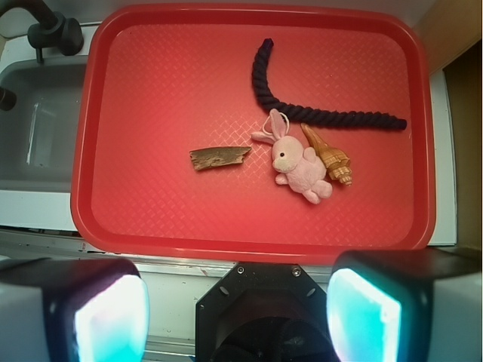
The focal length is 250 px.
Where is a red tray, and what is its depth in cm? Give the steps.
Pixel: (151, 90)
Edges: (79, 125), (433, 142)
Size in the image = √((433 - 79)² + (142 - 125)²) = 354 px
True size ≈ 41.6 cm
Depth = focal length × true size / size in the image = 250 × 41.6 / 354 = 29.4 cm
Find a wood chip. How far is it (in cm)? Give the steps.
Pixel: (220, 158)
Edges: (191, 161), (249, 151)
Size in the image = √((249 - 191)² + (161 - 151)²) = 59 px
True size ≈ 6.5 cm
Depth = focal length × true size / size in the image = 250 × 6.5 / 59 = 27.5 cm
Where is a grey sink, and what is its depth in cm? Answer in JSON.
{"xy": [38, 128], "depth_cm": 31.0}
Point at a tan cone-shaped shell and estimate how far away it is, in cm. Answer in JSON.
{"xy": [328, 157], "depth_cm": 26.1}
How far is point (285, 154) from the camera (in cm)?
25.4
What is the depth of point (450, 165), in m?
0.28
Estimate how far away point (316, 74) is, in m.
0.29
